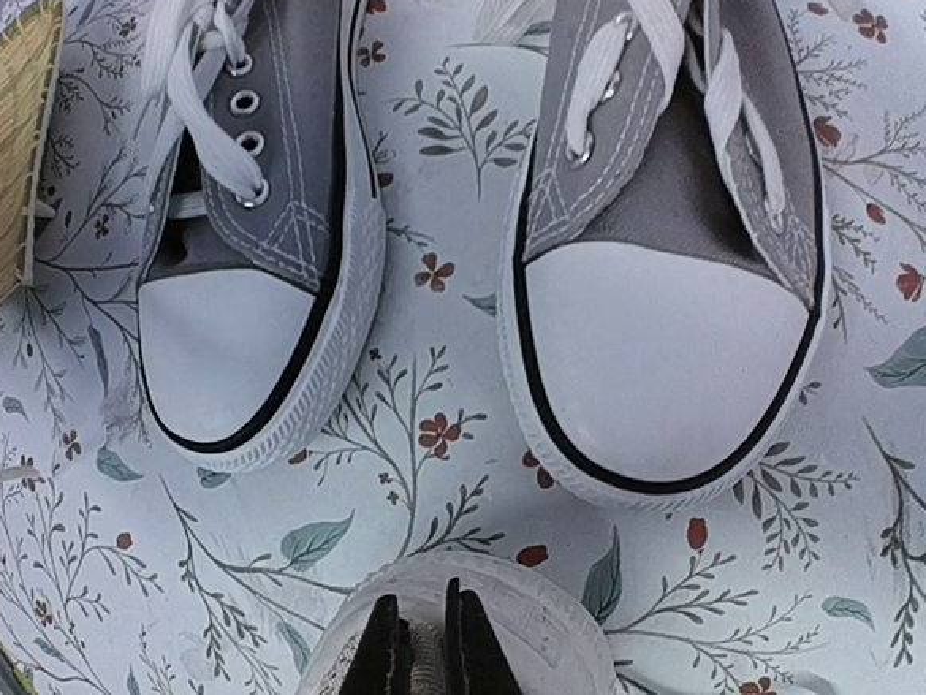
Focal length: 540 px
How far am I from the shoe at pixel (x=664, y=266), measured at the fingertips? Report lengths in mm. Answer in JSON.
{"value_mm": 83}

